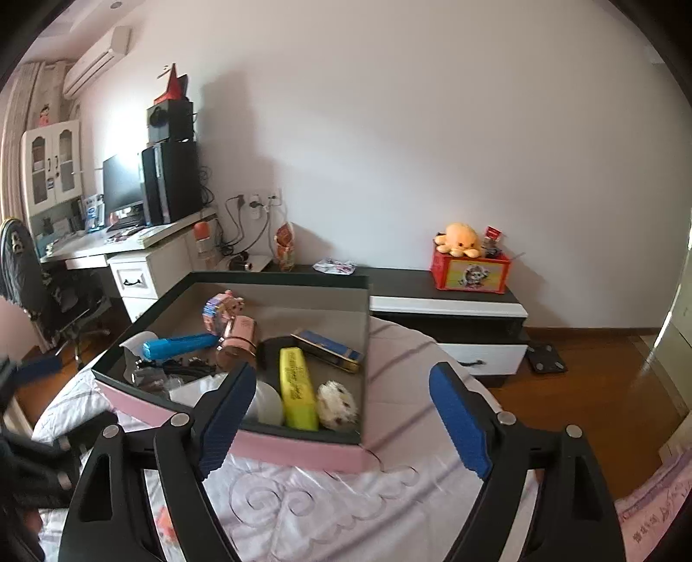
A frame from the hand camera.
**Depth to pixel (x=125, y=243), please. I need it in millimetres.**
783

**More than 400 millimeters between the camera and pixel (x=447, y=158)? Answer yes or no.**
yes

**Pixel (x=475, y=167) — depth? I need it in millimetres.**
988

